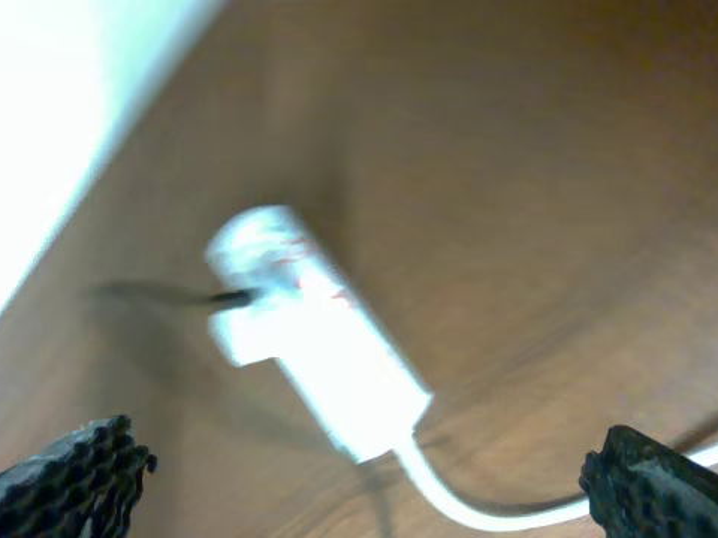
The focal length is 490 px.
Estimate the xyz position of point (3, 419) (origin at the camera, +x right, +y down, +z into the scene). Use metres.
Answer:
(-0.398, 0.169, 0.550)

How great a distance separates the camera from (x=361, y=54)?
36.0 cm

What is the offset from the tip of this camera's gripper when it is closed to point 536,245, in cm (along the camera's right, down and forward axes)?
(11.0, -4.9, 21.0)

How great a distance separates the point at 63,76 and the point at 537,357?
0.445m

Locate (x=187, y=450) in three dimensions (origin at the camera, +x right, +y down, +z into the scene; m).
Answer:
(-0.151, 0.160, 0.431)

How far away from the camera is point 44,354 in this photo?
0.520 m

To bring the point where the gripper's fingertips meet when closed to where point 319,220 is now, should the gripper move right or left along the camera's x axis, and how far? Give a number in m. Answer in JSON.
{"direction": "left", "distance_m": 0.032}

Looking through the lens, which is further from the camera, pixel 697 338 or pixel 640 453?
pixel 697 338

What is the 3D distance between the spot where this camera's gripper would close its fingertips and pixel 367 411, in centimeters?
24.1

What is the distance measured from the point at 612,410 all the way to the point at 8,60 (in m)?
0.503

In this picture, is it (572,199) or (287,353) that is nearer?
(572,199)

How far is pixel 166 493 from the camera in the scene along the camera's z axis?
1.448 feet

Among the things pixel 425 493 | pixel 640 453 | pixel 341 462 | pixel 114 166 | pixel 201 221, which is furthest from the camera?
pixel 114 166

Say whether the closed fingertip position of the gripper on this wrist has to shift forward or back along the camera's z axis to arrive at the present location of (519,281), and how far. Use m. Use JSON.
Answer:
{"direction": "forward", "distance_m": 0.214}

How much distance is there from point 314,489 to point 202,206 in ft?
0.827

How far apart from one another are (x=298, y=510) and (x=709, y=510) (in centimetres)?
36.7

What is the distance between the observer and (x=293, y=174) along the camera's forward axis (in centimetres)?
38.5

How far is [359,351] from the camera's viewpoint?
0.333 metres

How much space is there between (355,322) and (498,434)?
0.398ft

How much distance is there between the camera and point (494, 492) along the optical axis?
31.5 cm

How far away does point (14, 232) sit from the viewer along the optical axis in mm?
507

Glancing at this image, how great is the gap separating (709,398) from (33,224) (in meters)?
0.606

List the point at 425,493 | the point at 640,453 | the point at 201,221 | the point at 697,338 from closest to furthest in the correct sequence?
the point at 640,453
the point at 697,338
the point at 425,493
the point at 201,221

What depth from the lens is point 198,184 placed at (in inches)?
16.88

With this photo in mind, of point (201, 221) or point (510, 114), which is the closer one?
point (510, 114)

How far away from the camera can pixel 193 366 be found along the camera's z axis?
1.407ft

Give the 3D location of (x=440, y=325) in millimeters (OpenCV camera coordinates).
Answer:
(56, 38, 332)
